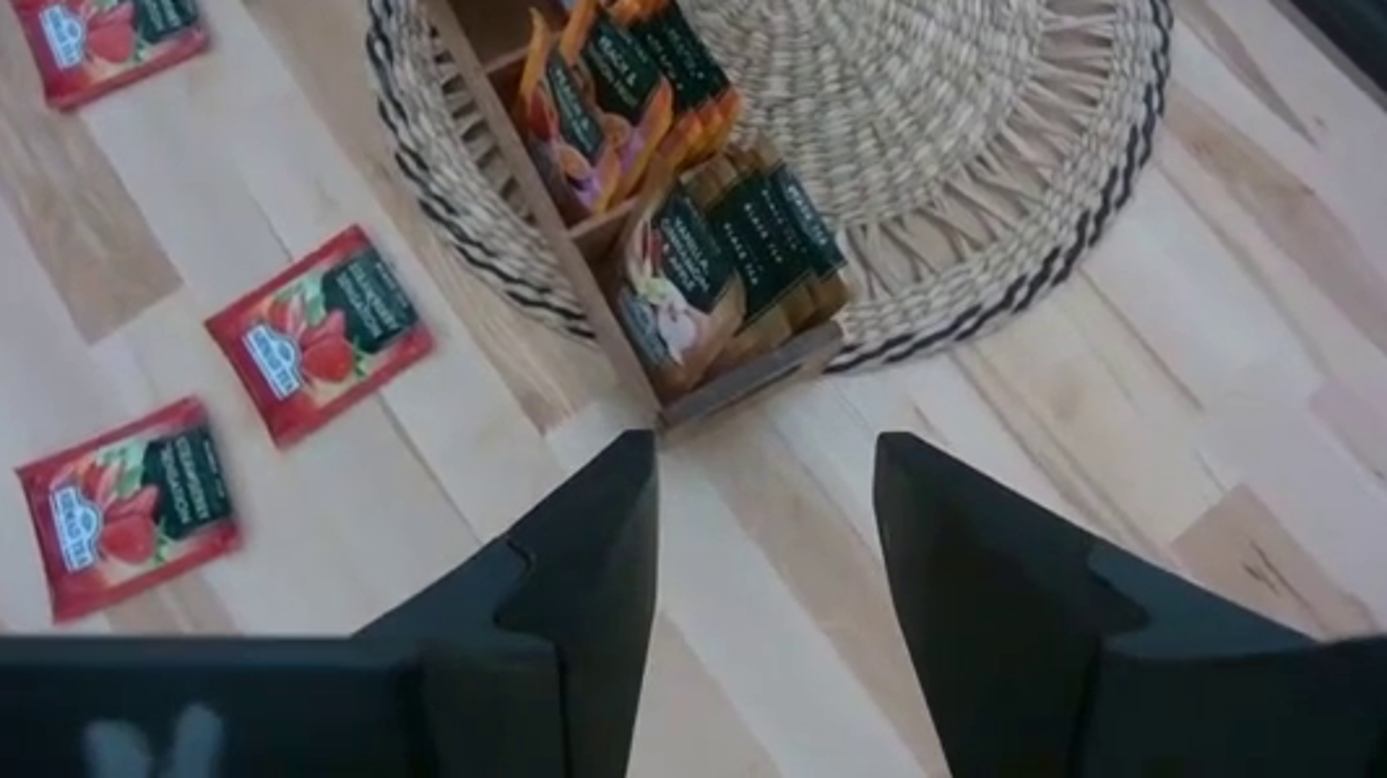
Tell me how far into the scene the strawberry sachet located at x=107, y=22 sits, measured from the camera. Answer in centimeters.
38.8 cm
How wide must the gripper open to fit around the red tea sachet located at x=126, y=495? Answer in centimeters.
7.5 cm
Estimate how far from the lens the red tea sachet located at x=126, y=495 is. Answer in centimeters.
33.5 cm
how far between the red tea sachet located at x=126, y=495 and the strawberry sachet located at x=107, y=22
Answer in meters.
0.219 m
